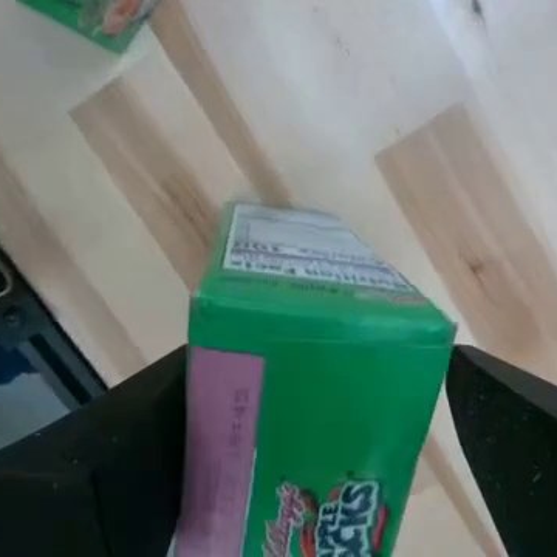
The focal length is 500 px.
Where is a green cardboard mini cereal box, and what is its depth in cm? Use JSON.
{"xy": [314, 403], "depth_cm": 7.7}
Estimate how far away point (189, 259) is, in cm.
19.6
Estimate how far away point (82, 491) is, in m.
0.054
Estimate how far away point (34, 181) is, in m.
0.189
